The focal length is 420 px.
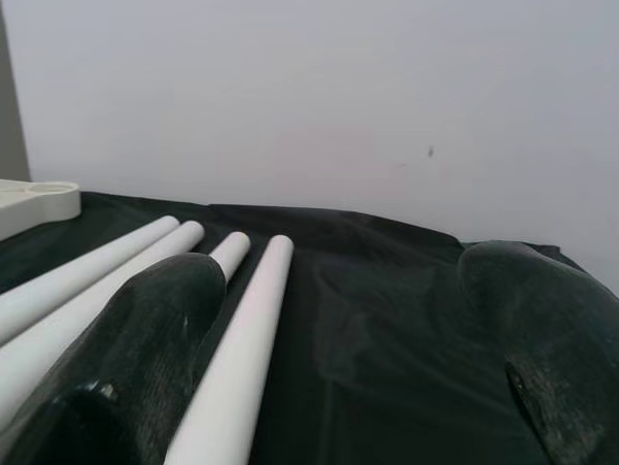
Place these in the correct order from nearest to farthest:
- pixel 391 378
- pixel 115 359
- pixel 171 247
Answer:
pixel 115 359 → pixel 391 378 → pixel 171 247

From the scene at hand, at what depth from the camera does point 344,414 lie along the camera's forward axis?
255mm

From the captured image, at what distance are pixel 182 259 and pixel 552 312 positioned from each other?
0.07 metres

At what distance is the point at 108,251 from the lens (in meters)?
0.39

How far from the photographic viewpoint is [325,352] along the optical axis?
0.32 metres

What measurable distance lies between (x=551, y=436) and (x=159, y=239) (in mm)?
412

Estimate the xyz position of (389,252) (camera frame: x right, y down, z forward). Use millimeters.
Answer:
(90, 22, 464)

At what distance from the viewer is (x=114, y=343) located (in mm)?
63

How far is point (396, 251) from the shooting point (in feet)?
1.53

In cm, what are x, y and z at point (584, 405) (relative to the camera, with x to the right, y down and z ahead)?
(4.2, 2.6, 6.3)

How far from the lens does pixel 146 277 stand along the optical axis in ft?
0.26

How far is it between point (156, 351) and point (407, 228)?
442mm

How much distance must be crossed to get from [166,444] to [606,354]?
0.07 m

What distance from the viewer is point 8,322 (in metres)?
0.28

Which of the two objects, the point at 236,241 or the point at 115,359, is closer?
the point at 115,359

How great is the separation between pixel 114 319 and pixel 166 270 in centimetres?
1.7

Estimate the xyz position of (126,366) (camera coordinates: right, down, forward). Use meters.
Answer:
(-0.027, 0.020, 0.062)

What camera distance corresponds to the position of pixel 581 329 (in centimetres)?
6.6

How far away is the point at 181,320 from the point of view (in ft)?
0.25

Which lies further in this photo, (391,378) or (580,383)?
(391,378)

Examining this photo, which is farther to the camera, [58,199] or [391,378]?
[58,199]

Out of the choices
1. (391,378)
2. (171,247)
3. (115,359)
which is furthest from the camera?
(171,247)
